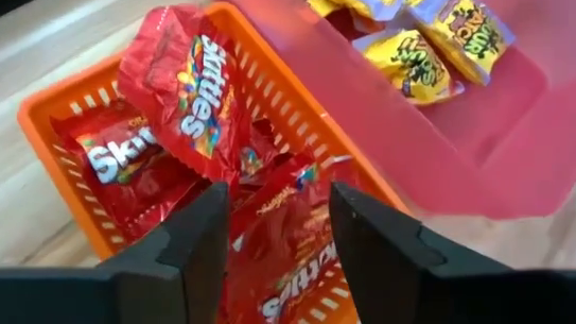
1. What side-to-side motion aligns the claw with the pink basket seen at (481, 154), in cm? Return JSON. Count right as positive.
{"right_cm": 14.8}
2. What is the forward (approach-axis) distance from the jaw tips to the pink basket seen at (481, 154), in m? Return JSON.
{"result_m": 0.119}
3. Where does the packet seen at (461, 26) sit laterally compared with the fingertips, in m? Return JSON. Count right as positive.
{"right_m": 0.142}
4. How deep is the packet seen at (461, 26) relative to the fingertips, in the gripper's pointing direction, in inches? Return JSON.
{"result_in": 6.4}
